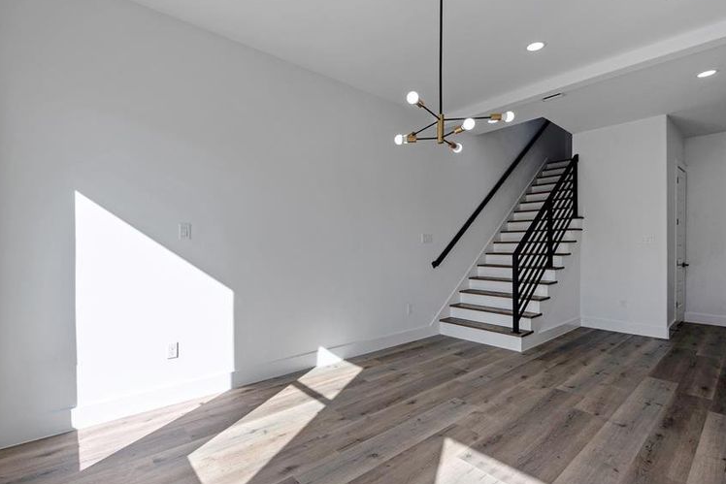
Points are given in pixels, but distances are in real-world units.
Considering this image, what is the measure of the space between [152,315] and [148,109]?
60.1 inches

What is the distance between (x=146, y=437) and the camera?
7.67 ft

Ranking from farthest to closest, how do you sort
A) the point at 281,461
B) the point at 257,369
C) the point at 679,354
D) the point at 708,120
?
the point at 708,120, the point at 679,354, the point at 257,369, the point at 281,461

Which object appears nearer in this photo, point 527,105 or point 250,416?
point 250,416

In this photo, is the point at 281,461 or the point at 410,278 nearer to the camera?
the point at 281,461

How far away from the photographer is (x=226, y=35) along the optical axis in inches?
122

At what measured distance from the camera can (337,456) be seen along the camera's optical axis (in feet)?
7.15

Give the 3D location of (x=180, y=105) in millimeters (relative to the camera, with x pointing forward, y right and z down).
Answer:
(2858, -1421, -1057)

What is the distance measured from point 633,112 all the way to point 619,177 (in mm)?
923

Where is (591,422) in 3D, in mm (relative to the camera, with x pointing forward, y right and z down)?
(2618, 1560, 1239)

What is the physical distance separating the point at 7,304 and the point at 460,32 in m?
3.69

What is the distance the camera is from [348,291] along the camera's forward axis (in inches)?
158

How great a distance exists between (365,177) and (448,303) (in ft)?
7.20

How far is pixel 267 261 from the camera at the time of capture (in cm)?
337

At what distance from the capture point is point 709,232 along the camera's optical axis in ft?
19.0

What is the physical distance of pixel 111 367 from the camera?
2530 mm

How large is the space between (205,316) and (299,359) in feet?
3.41

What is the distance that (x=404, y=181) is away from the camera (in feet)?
15.2

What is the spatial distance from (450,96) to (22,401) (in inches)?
184

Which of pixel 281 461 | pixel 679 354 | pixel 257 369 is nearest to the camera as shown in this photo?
pixel 281 461

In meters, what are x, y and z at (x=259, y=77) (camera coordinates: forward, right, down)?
(3.34, -0.93, -1.48)

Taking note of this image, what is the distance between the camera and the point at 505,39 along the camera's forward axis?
3.20 metres

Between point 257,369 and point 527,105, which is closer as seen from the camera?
point 257,369
